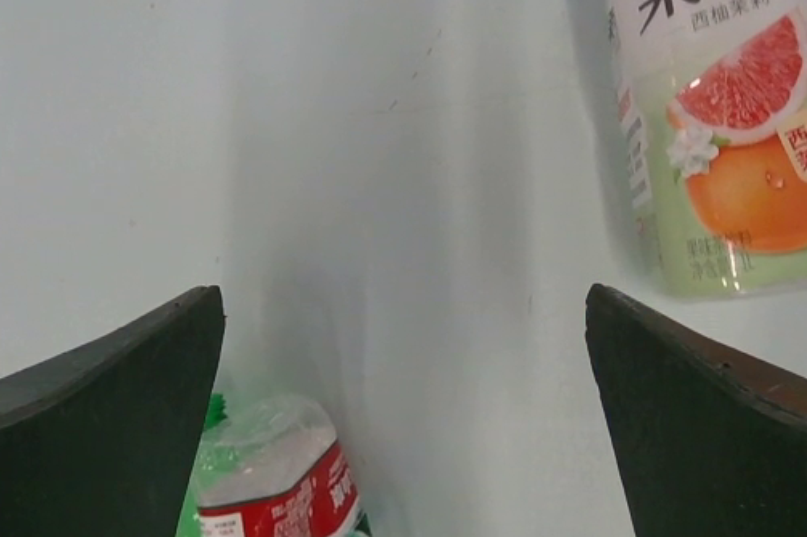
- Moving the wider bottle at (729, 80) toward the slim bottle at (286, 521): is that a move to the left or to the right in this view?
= left
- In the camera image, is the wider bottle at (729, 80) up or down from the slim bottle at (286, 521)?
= up
